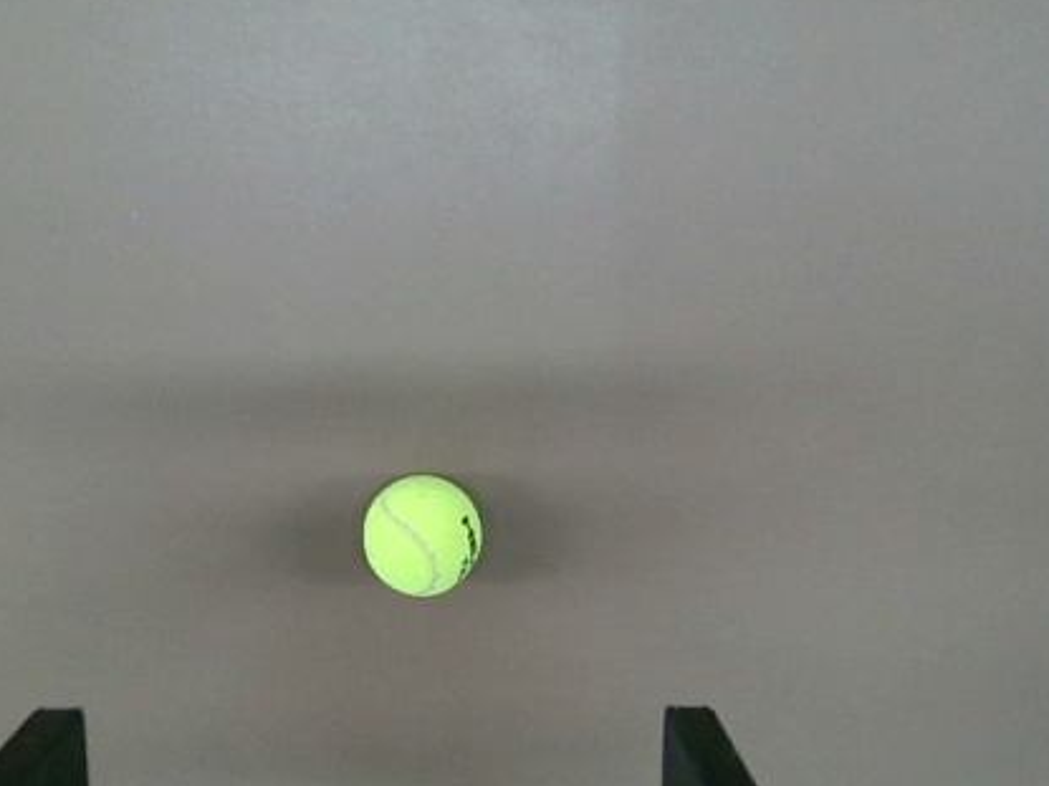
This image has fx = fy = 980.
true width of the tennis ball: 63 millimeters.
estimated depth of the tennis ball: 512 millimeters.
